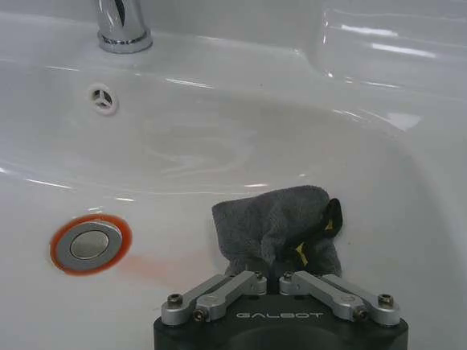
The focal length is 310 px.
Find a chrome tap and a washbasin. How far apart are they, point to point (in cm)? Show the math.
Chrome tap: at (124, 34), depth ≈ 28.0 cm
Washbasin: at (217, 120), depth ≈ 27.8 cm
Difference across the image ≈ 11.6 cm
Depth difference = 28.0 - 27.8 = 0.2 cm
Distance = sqrt(difference across the image^2 + depth difference^2) = sqrt(11.6^2 + 0.2^2) = 11.6 cm
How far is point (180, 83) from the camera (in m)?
0.271
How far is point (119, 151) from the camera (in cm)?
30.0
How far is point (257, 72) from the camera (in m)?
0.289
